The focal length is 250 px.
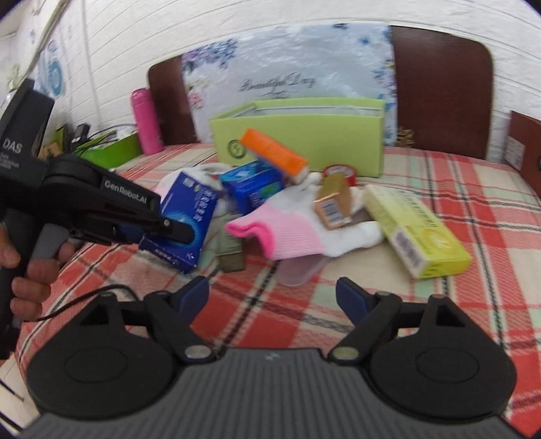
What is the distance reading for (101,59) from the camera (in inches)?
25.02

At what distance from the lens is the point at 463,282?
0.169 metres

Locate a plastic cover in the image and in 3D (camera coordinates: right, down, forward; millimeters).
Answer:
(287, 64), at (34, -311, 439)

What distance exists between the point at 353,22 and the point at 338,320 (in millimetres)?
505

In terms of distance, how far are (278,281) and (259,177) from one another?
0.110 m

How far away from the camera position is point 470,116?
33.5cm

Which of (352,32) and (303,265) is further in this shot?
(352,32)

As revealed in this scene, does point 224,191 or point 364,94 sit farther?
point 364,94

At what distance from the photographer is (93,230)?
0.562 ft

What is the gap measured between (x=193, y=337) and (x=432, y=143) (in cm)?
51.2

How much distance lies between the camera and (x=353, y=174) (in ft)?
1.037

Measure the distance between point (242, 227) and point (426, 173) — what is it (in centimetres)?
29.6

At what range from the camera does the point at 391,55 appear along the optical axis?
0.349 meters

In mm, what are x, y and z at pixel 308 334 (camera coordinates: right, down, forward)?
(26, 81, 162)

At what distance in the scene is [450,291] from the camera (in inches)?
6.52

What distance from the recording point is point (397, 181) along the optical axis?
0.319 m

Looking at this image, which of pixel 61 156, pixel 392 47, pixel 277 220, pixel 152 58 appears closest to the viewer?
pixel 61 156

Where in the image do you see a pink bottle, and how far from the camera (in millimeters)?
[145, 123], 599 millimeters

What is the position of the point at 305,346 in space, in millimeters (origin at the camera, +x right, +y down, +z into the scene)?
(23, 86, 153)

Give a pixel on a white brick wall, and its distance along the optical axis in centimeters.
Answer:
(236, 24), 44.2 centimeters

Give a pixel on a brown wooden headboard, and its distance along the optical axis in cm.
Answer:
[439,91], 34.2 cm
